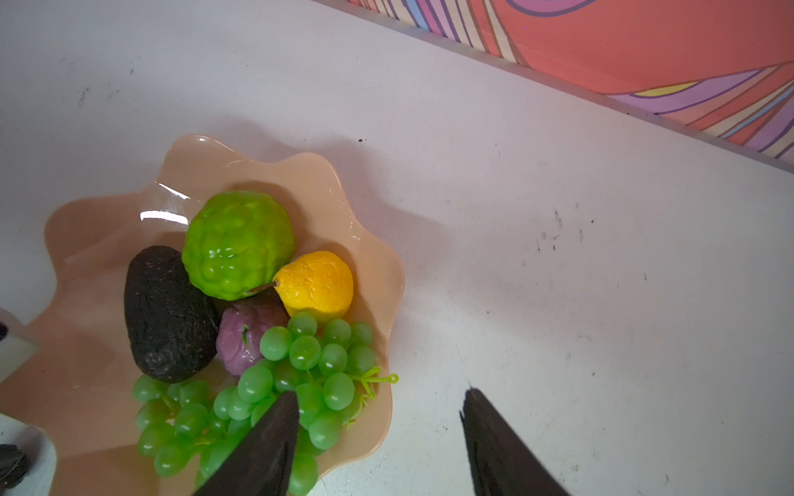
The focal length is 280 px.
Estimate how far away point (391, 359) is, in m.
0.24
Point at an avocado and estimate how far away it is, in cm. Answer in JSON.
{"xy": [168, 313], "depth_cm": 18.3}
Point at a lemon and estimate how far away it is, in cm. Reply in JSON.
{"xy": [315, 281], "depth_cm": 18.7}
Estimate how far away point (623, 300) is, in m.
0.27
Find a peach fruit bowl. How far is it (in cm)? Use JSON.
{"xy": [108, 223], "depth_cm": 20.2}
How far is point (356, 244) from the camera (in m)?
0.22
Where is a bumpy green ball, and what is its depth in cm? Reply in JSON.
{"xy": [238, 245], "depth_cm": 17.6}
